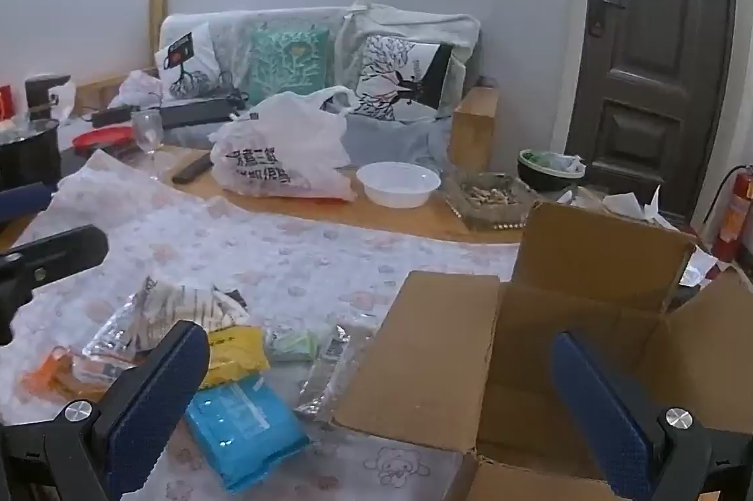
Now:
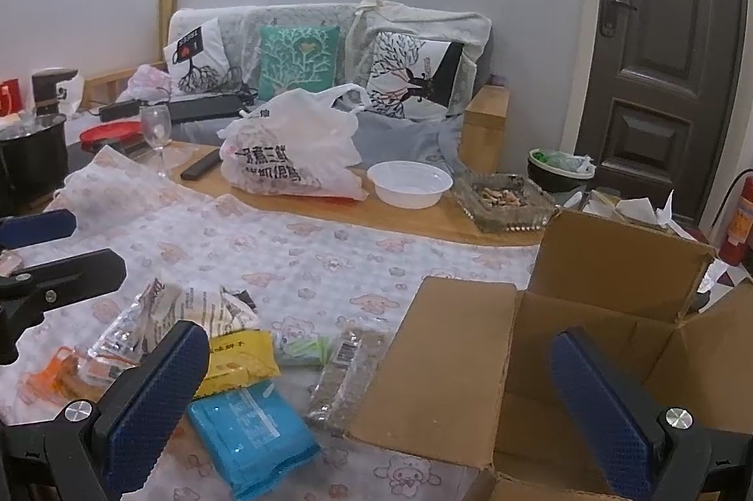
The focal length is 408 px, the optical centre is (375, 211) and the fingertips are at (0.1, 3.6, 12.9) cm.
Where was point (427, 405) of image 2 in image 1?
[410, 392]
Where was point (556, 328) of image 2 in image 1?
[544, 321]
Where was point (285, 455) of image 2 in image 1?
[275, 447]
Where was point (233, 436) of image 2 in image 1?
[224, 428]
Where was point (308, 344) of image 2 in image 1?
[298, 340]
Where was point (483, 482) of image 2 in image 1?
[466, 467]
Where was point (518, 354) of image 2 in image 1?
[502, 344]
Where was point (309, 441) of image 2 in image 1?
[299, 433]
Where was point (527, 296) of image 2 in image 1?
[510, 288]
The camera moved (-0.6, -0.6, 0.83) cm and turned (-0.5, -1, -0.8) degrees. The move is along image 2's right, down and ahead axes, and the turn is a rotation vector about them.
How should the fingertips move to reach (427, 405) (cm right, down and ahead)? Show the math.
Same point in image 1: (410, 392)
Lens distortion: too large to triangulate
Depth by eye: about 19.2 cm
Right of the camera: about 2.7 cm
Down from the camera: about 10.0 cm
From the fingertips = (right, down, depth) - fingertips = (2.7, 10.0, 19.2) - (0.1, 3.6, 12.9) = (2.6, 6.4, 6.3) cm
Between the fingers? no
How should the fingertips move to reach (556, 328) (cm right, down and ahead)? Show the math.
Same point in image 1: (544, 321)
Lens distortion: too large to triangulate
Depth by eye: about 27.8 cm
Right of the camera: about 13.6 cm
Down from the camera: about 8.9 cm
From the fingertips = (right, down, depth) - fingertips = (13.6, 8.9, 27.8) - (0.1, 3.6, 12.9) = (13.5, 5.3, 14.9) cm
Between the fingers? no
